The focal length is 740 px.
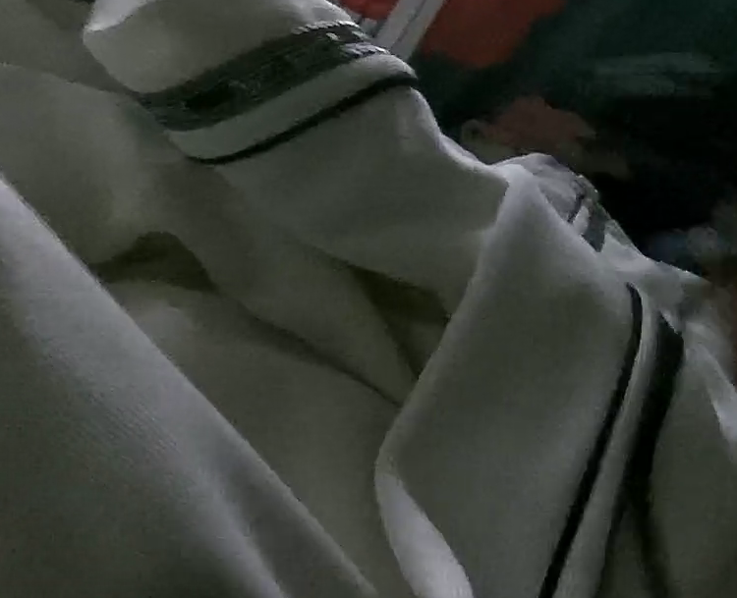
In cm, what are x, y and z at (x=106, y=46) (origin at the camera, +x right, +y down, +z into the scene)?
(-7.8, -7.7, 20.0)

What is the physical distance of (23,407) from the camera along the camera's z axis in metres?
0.104

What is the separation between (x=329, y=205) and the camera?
0.220 meters

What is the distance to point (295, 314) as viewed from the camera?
8.41 inches

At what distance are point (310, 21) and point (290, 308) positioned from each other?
8.7cm

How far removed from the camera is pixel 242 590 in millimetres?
107

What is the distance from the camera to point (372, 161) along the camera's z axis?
0.726 ft

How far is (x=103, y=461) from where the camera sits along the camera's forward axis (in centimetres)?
10.5

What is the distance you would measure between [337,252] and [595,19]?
4.717ft

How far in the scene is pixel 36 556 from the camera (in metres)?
0.097

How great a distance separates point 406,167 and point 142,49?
0.286 ft

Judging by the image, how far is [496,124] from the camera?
55.41 inches

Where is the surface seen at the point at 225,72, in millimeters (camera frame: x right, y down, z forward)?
(-42, -67, 207)

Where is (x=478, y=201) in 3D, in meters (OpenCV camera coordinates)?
(0.032, -0.030, 0.221)

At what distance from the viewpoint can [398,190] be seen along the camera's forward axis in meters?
0.222
